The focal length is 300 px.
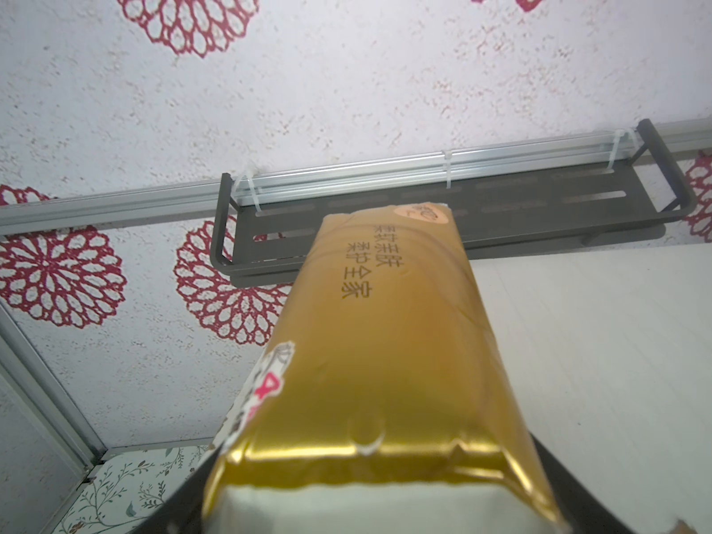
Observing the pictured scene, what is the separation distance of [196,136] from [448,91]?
0.309m

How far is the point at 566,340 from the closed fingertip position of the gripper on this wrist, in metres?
0.139

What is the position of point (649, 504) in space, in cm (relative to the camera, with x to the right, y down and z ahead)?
(10.6, 8.0, 10.0)

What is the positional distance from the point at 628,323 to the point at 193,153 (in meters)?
0.458

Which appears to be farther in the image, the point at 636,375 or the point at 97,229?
the point at 97,229

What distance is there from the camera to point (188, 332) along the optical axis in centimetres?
51.0

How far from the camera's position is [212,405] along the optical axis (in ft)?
1.900

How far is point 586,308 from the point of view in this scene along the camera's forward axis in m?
0.189

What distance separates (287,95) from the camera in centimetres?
35.4

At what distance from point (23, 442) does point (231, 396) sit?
0.322 metres

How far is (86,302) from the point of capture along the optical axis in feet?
1.610

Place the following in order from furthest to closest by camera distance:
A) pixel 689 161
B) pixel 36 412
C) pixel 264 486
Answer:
pixel 36 412
pixel 689 161
pixel 264 486

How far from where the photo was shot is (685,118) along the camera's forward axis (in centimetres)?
34.1

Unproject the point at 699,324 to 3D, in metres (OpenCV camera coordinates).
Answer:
(0.202, 0.032, 0.160)

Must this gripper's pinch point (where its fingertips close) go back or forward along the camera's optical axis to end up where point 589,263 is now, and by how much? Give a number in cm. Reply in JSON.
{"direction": "forward", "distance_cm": 13.8}

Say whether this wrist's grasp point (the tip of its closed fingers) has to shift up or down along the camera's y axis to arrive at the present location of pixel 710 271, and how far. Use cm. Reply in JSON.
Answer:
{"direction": "up", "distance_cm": 4.6}

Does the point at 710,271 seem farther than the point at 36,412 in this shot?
No

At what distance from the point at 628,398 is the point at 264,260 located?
0.325 m

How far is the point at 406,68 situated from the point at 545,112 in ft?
0.589

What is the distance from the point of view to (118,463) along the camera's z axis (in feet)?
1.898

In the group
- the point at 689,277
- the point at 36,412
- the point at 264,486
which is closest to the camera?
the point at 264,486

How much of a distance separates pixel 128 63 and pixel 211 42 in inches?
3.85

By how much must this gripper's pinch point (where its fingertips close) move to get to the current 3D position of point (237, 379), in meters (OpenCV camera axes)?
(-0.215, 0.137, 0.454)

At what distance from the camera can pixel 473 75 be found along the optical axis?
13.20 inches

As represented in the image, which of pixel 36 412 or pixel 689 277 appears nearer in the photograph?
pixel 689 277

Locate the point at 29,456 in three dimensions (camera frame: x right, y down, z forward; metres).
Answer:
(-0.538, 0.292, 0.544)

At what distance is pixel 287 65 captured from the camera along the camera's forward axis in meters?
0.341
